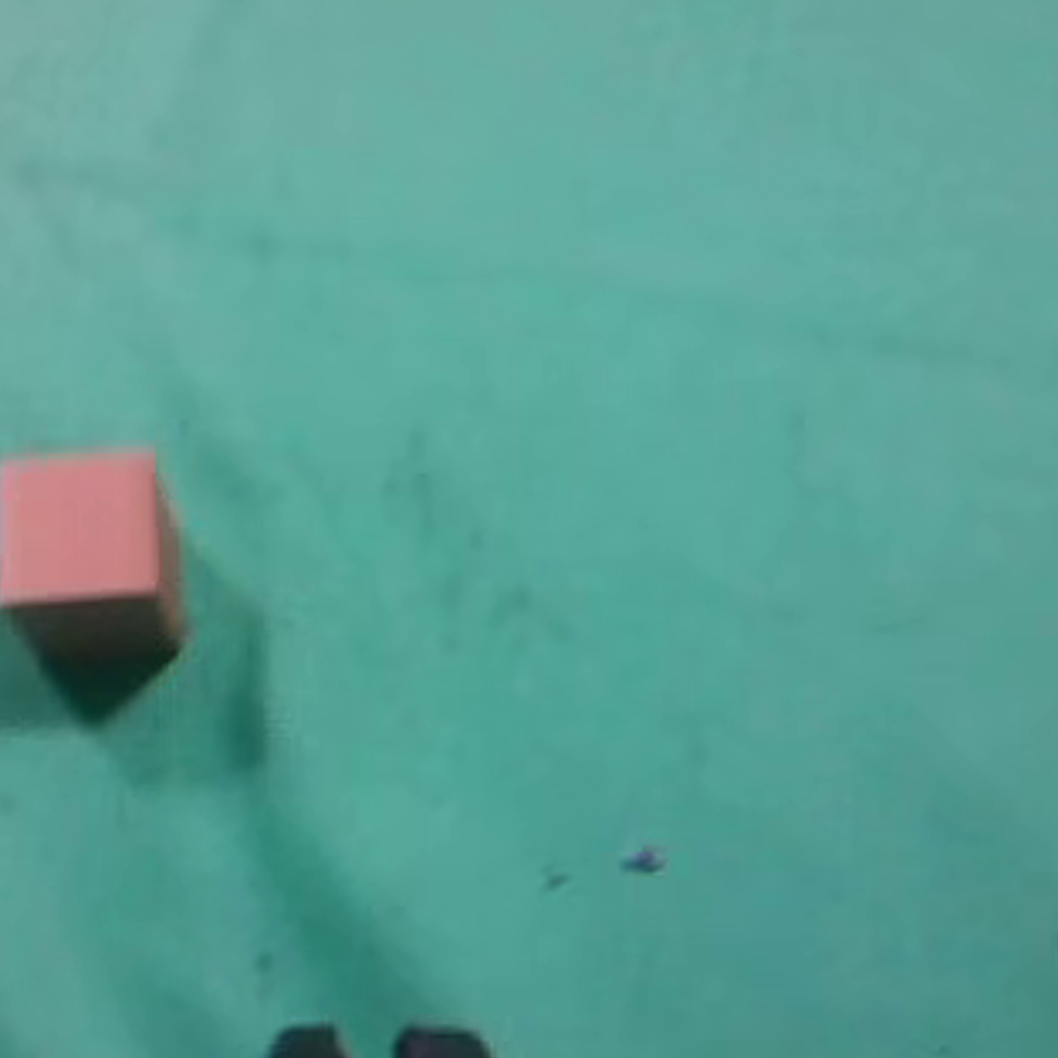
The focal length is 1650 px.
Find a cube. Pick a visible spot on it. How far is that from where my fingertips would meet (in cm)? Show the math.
Where the fingertips would meet: pixel (363, 1030), depth ≈ 12.1 cm
Cube: pixel (89, 566), depth ≈ 31.2 cm
Ahead = object depth - fingertip depth = 31.2 - 12.1 = 19.1 cm
Right of the fingertips ≈ -5.3 cm
Down from the fingertips ≈ -4.7 cm
Straight-line distance = √(ahead² + right² + down²) = √(19.1² + (-5.3)² + (-4.7)²) = 20.4 cm
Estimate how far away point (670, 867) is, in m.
0.315
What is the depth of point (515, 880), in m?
0.315
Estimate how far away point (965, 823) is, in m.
0.315
